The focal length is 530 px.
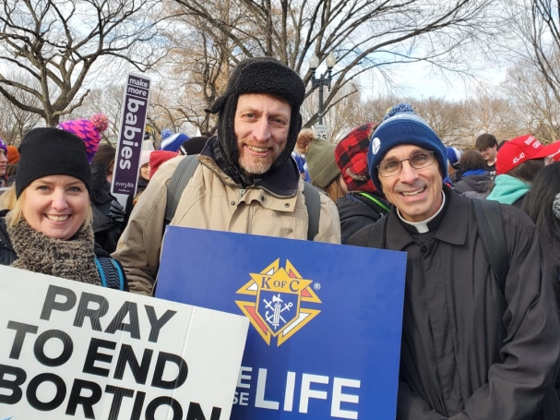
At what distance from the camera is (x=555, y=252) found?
7.81 feet

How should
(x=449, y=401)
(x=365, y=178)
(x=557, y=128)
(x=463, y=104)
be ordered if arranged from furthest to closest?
1. (x=463, y=104)
2. (x=557, y=128)
3. (x=365, y=178)
4. (x=449, y=401)

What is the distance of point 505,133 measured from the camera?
60.9 meters

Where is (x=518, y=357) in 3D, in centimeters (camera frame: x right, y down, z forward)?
(75, 47, 169)

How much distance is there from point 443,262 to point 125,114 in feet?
12.5

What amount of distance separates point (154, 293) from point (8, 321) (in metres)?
0.49

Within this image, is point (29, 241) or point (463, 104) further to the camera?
point (463, 104)

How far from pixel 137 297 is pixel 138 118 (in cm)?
362

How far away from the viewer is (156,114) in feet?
112

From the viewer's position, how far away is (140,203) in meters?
2.25

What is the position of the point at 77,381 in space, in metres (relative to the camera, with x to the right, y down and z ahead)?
(-0.62, 0.53, 1.59)

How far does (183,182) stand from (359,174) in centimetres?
138

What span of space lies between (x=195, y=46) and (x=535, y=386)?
23.3m

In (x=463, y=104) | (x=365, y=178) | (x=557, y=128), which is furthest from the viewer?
(x=463, y=104)

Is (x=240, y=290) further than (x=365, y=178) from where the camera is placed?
No

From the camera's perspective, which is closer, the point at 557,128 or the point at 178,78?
the point at 178,78

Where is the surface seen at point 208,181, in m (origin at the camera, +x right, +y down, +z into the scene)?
(-0.31, -0.12, 2.24)

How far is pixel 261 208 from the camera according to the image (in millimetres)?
2163

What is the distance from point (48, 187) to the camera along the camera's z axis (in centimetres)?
191

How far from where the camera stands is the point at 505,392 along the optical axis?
1657 mm

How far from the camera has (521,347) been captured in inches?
67.1

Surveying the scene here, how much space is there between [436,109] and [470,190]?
69782mm

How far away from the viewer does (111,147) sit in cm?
561
